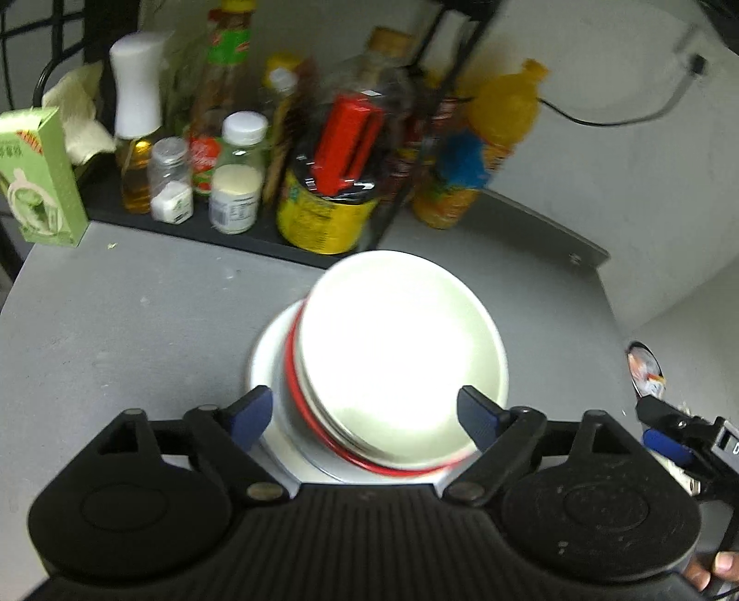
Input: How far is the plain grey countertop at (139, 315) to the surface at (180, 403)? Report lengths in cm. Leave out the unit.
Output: 9.5
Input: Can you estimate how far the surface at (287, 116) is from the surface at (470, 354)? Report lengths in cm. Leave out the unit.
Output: 26.2
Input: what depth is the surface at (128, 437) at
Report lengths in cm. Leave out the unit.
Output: 7.8
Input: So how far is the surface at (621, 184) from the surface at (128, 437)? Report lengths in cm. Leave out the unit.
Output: 70.9
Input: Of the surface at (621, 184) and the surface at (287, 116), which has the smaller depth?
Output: surface at (287, 116)
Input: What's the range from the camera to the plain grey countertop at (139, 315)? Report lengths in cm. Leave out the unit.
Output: 27.7
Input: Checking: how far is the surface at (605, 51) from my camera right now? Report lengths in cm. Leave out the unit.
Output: 28.9
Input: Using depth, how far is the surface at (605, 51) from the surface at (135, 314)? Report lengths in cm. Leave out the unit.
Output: 64.3
